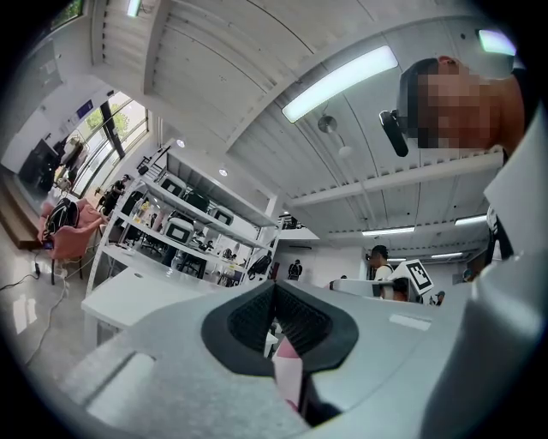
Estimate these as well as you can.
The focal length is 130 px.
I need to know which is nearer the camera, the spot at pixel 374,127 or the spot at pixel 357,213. The spot at pixel 374,127
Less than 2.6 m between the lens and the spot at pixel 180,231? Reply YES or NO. YES
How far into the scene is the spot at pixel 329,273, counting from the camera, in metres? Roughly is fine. Roughly 4.3 m
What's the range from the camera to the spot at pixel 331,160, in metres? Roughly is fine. Roughly 2.0 m
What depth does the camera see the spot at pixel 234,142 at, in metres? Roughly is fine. Roughly 2.2 m
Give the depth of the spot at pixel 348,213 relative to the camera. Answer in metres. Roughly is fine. Roughly 3.0 m
